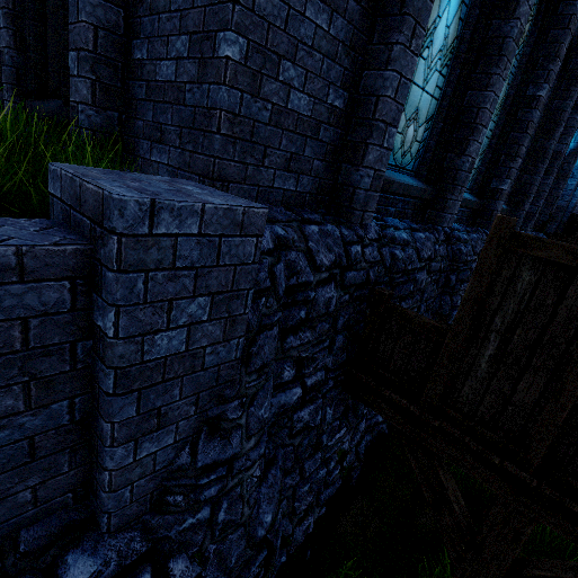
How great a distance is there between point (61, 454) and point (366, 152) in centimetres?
397

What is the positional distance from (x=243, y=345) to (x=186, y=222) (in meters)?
1.14

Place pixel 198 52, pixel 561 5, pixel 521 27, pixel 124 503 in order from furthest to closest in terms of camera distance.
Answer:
pixel 561 5 > pixel 521 27 > pixel 198 52 > pixel 124 503

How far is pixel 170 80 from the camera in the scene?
3510 millimetres

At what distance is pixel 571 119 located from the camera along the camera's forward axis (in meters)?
11.4

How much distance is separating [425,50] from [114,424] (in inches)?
226

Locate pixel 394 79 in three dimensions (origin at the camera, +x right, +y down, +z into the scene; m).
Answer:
(1.12, -2.21, 3.92)

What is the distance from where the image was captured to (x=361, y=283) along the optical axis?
4.50 meters

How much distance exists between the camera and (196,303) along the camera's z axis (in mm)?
2196

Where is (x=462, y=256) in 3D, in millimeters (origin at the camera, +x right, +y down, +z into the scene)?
(3555, -654, 7441)

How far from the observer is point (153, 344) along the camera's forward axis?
6.81 ft

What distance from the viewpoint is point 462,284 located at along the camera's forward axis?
8.04m

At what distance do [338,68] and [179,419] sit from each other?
12.3ft

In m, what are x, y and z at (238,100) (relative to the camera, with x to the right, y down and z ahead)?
(-0.44, -1.61, 3.16)

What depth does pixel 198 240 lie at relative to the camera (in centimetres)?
205

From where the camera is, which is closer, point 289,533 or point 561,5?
point 289,533

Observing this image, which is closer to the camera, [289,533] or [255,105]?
[255,105]

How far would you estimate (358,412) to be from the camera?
17.3 ft

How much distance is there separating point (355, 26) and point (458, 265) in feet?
16.7

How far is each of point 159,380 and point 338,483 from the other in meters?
4.04

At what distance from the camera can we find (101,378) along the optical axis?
6.65 feet

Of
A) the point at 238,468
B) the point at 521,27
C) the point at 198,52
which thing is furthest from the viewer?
the point at 521,27
